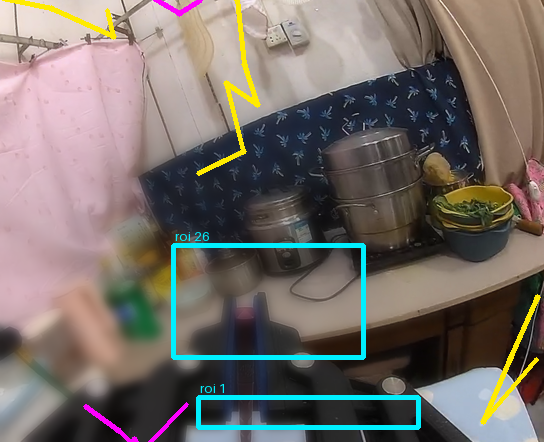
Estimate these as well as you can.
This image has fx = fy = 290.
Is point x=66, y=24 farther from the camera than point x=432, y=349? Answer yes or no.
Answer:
yes
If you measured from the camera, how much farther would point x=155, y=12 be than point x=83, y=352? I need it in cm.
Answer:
49.5
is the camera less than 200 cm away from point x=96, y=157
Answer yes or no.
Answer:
yes
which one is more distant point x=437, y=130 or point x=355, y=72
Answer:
point x=355, y=72
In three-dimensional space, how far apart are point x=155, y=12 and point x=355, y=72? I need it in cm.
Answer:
99.1
